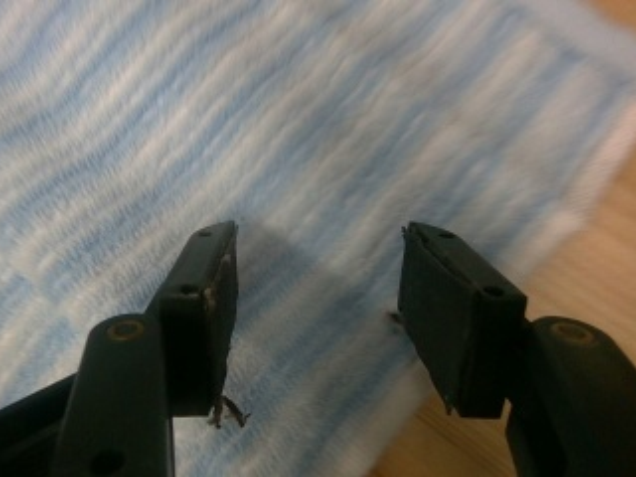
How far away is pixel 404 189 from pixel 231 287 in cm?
5.9

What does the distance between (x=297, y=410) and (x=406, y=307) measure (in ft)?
0.144

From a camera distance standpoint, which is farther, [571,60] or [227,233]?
[571,60]

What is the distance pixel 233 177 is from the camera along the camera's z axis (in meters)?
0.123

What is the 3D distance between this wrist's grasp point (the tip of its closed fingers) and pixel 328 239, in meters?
0.012

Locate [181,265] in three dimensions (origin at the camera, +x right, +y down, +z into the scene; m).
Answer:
(-0.026, 0.005, 0.079)

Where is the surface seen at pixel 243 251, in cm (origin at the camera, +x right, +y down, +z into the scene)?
(-2.1, 0.4, 12.1)

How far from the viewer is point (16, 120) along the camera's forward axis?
0.123m

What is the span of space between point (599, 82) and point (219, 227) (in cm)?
11.4

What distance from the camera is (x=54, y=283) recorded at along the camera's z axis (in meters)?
0.118

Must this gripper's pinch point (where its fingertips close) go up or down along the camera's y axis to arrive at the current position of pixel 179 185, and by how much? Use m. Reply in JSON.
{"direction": "up", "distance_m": 0.022}

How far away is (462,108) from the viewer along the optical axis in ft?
0.415

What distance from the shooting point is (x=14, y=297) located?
11.7 cm

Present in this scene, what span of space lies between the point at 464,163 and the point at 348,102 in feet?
0.121

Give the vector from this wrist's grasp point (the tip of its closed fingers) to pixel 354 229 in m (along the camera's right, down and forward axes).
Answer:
(0.012, -0.009, 0.009)

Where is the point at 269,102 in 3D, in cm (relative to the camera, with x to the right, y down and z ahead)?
(-1.4, -4.0, 12.5)

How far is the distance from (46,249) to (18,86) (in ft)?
0.171

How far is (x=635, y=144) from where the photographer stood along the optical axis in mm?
127

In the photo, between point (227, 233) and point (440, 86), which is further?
point (440, 86)

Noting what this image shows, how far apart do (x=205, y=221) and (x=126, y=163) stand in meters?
0.030

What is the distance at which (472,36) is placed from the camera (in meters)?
0.129

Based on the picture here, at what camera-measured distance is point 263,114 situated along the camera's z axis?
12.5 cm

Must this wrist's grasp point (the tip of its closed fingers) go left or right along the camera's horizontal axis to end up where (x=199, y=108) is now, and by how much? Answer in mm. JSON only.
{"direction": "left", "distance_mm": 33}

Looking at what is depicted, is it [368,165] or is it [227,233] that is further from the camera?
[368,165]

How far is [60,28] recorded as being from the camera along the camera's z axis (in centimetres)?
12.6
